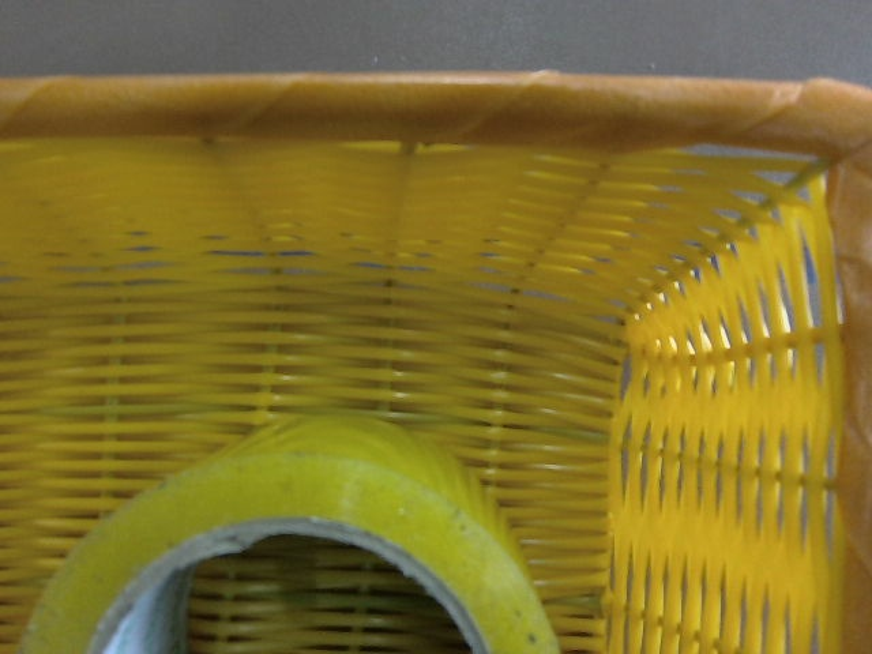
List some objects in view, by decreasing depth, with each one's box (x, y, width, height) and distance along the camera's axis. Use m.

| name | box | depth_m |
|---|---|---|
| yellow woven basket | [0, 74, 872, 580] | 0.166 |
| yellow tape roll | [22, 418, 537, 236] | 0.117 |

